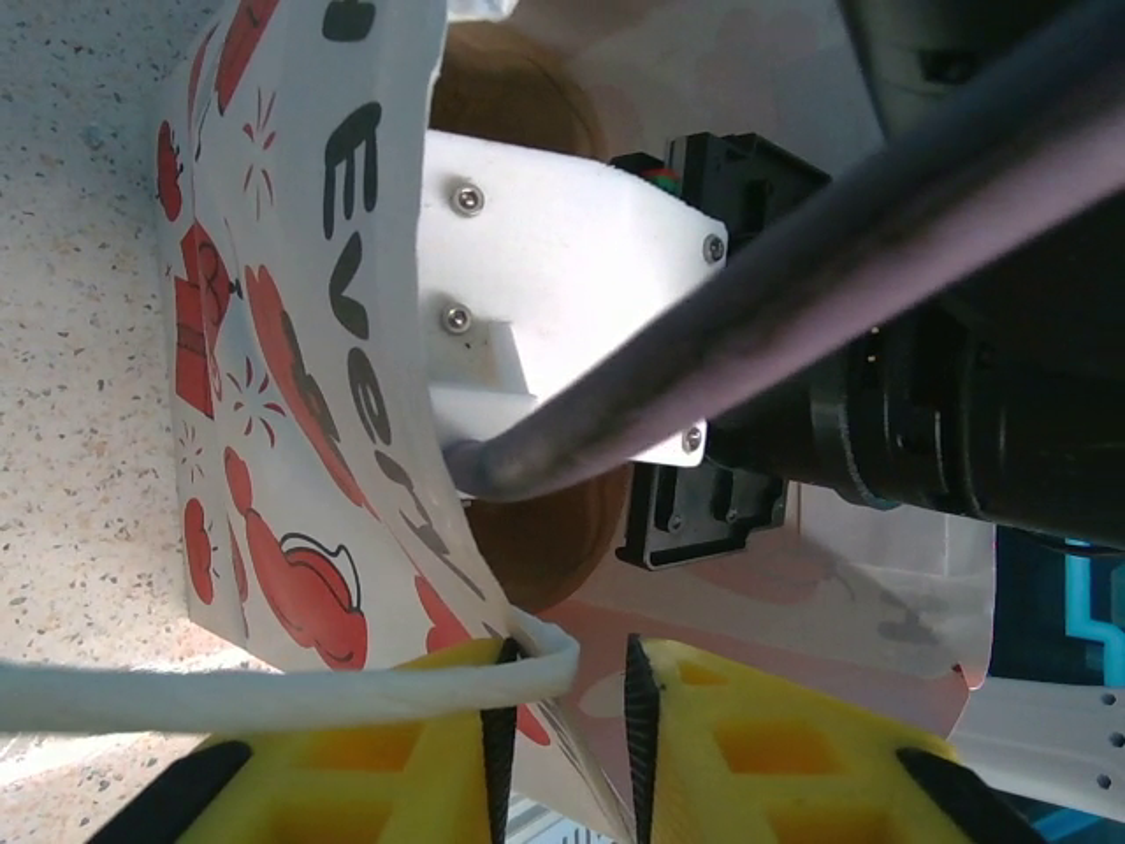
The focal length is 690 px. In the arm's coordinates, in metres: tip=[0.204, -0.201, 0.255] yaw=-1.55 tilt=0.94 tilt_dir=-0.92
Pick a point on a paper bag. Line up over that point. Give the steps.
Paper bag: pixel (329, 549)
Spot straight below the gripper: (103, 519)
Gap right in the picture ≈ 0.009 m
Gap up in the picture ≈ 0.006 m (measured in the arm's xy plane; from this camera angle, the point appears below the landing spot)
Picture right, in the arm's axes = (cos(yaw), sin(yaw)) = (cos(-1.55), sin(-1.55)) = (0.021, -1.000)
Picture up, in the arm's axes = (-sin(yaw), cos(yaw)) = (1.000, 0.021)
Move = gap right × picture right + gap up × picture up = 0.009 × (0.021, -1.000) + 0.006 × (1.000, 0.021) = (0.006, -0.009) m
Target = tip + move = (0.204, -0.201) + (0.006, -0.009) = (0.210, -0.210) m
Distance to move = √(0.006² + (-0.009)²) = 0.011 m
Already lined up (within 0.02 m)? 0.011 < 0.02, so yes
